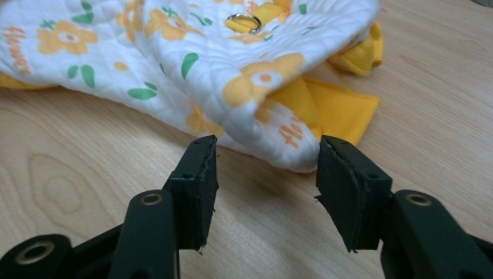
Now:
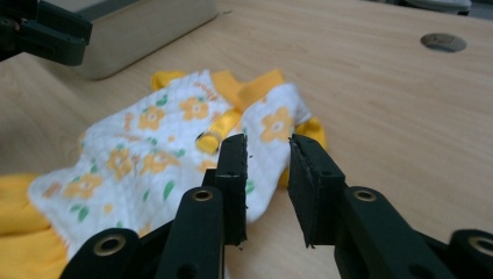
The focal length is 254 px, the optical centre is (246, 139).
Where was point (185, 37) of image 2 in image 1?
out of view
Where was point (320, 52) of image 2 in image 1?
out of view
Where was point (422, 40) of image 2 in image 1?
out of view
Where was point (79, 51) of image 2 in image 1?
moved
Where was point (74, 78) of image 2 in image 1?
out of view
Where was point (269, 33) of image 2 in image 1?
out of view
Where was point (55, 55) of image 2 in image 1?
moved
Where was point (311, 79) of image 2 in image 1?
hidden
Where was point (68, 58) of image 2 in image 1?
moved
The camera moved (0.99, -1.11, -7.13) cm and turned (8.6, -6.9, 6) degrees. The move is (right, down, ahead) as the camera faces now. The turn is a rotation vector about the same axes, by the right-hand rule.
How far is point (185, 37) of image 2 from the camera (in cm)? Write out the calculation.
Same point in image 1: out of view, so can't triangulate
Depth by eye ≈ 40.3 cm
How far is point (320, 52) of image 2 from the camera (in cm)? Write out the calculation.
Same point in image 1: out of view, so can't triangulate
Depth by eye ≈ 32.9 cm
